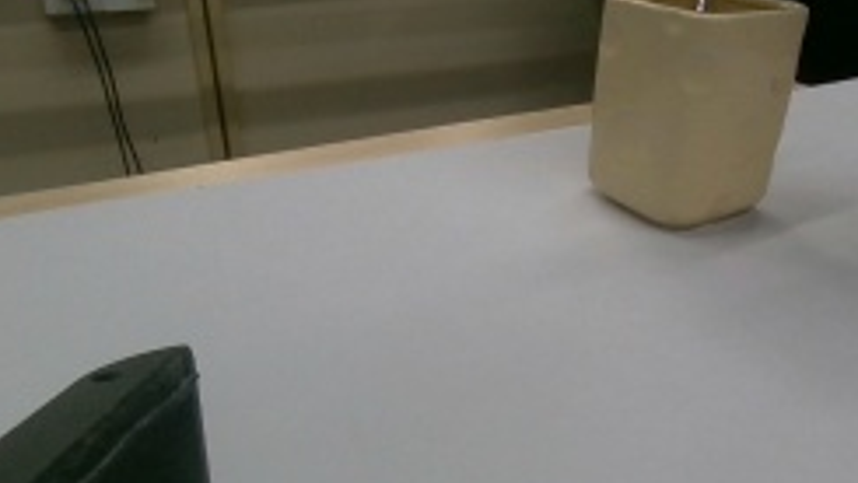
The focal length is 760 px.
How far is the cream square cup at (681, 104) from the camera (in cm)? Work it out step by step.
Real size ≈ 9.6 cm
Endpoints: (596, 87), (782, 124)
Size in the image = sqrt((782 - 596)^2 + (124 - 87)^2) = 190 px
Distance from the camera = focal length * real size / size in the image = 760 * 9.6 / 190 = 38.4 cm
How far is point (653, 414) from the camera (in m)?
0.271
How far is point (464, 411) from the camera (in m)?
0.271
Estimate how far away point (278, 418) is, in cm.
26.4
